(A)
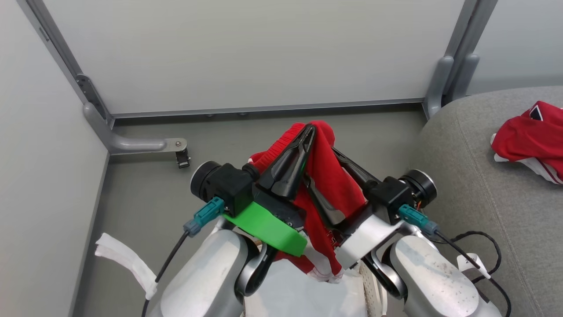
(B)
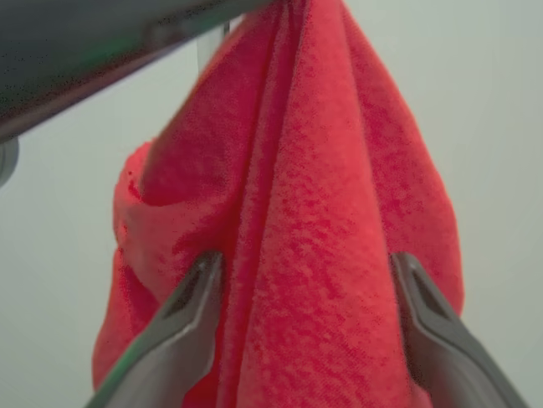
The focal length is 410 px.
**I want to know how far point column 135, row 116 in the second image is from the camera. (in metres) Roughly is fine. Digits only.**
0.58

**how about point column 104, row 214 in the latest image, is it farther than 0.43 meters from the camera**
Yes

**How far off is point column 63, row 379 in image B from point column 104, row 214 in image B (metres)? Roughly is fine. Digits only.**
0.24

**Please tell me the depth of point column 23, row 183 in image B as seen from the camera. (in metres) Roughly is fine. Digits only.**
0.50

